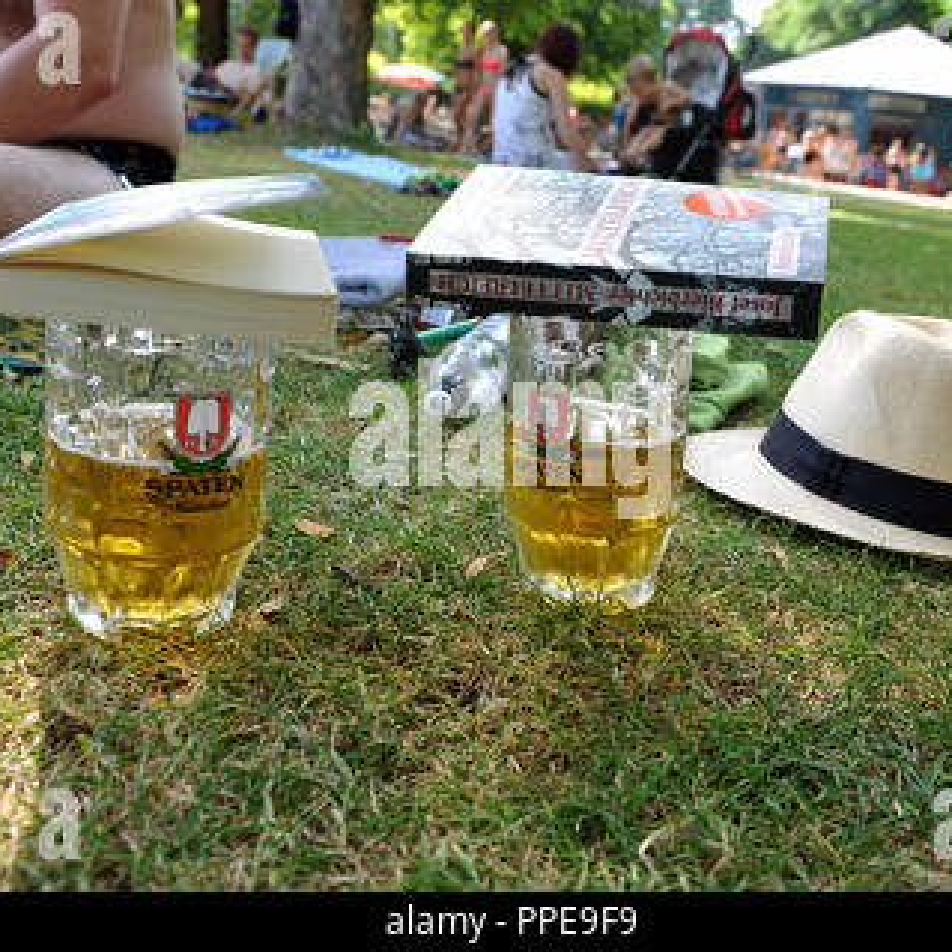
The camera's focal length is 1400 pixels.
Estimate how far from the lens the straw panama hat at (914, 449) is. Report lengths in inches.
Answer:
Looks like 37.5 inches.
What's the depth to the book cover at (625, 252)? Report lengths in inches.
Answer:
Roughly 28.1 inches.
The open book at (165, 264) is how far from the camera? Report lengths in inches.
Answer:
It's about 25.9 inches away.
